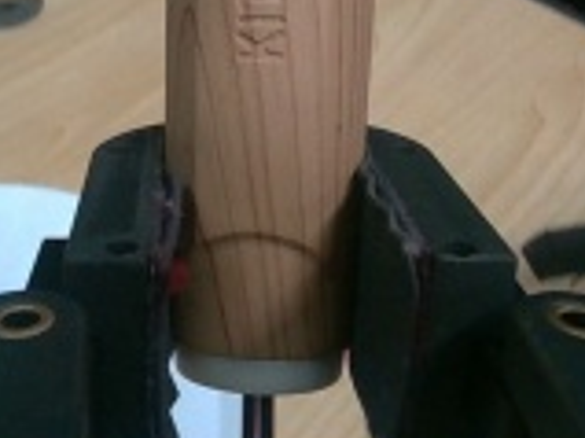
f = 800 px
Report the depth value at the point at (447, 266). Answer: about 3.1 inches
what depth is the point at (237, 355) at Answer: about 3.8 inches
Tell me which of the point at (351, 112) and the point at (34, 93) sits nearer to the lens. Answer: the point at (351, 112)
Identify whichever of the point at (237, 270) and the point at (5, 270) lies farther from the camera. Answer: the point at (5, 270)
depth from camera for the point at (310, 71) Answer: about 3.6 inches
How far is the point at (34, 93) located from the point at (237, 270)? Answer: about 13.1 inches
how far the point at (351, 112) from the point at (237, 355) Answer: about 1.2 inches
